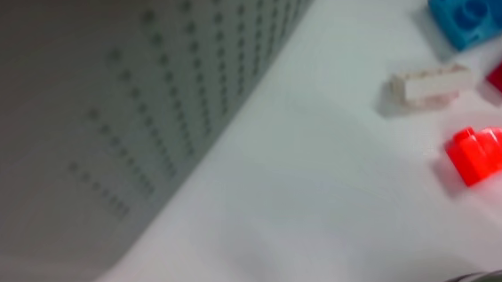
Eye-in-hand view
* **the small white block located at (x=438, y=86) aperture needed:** 16 millimeters
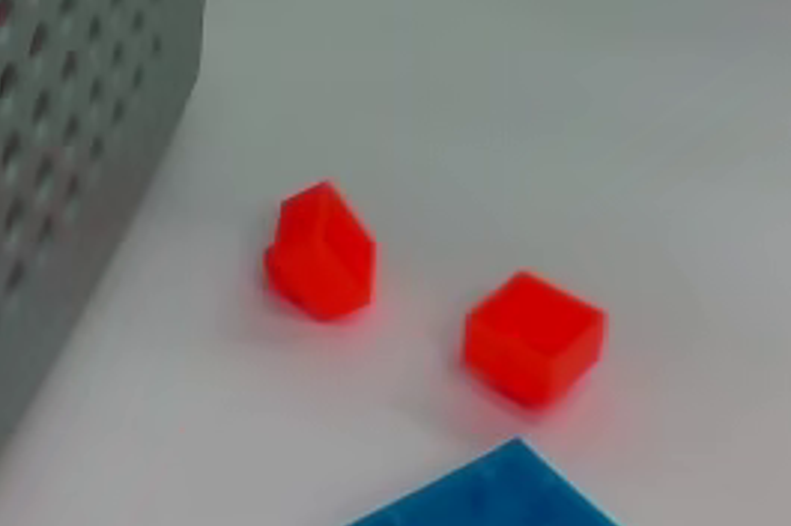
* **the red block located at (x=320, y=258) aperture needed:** 17 millimeters
